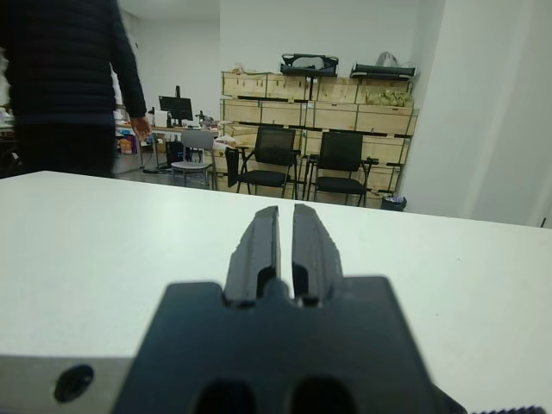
Distance of the dark jacket at x=69, y=69 from the lens? A rough figure will do. 0.8m.
Distance of the point at x=255, y=85 from the lens? A rough figure will do. 2.4m.
Distance of the point at x=197, y=28 from the lens? A rough figure will do. 3.4m.
Distance of the point at x=451, y=219 from the lens? A rough figure will do. 0.6m.
Distance of the point at x=335, y=152 from the lens? A rough figure will do. 2.2m.
